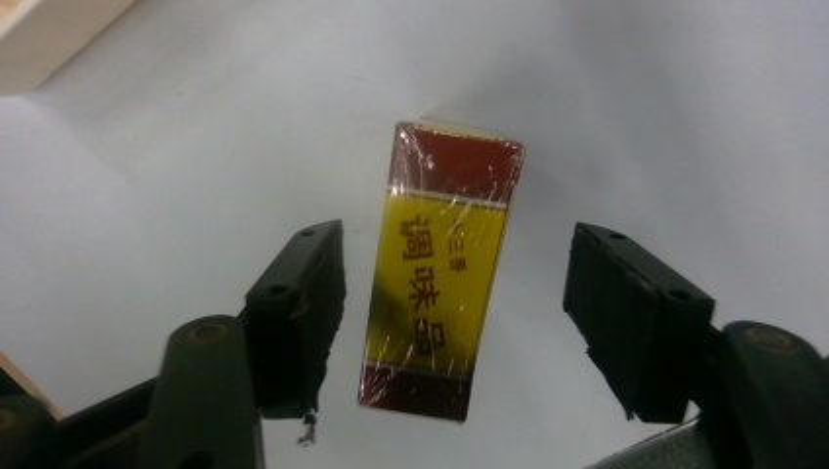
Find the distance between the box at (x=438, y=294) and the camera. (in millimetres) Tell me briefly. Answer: The box at (x=438, y=294) lies at roughly 84 mm from the camera.
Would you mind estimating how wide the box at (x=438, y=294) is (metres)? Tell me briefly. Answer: The estimated width of the box at (x=438, y=294) is 0.023 m.
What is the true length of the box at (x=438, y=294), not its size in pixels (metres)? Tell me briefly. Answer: End to end, the box at (x=438, y=294) spans about 0.060 m.
